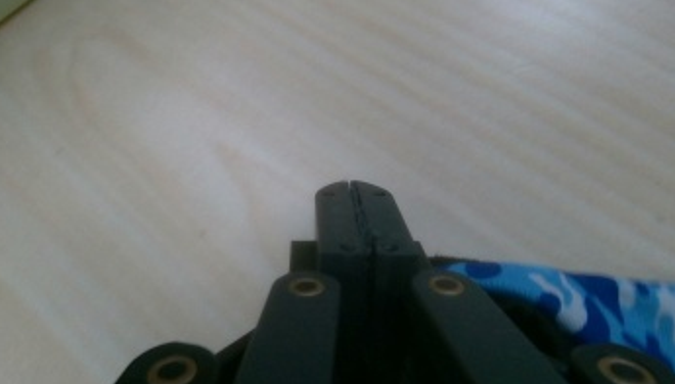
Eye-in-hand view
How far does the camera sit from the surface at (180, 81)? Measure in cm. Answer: 14.1 centimeters
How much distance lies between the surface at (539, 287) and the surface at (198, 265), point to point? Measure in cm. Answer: 8.6 centimeters
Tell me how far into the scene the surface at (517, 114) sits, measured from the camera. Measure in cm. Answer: 13.7 centimeters
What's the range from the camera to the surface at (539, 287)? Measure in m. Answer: 0.089 meters
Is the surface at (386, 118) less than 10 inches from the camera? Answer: yes
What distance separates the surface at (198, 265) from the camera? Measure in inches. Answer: 4.7 inches
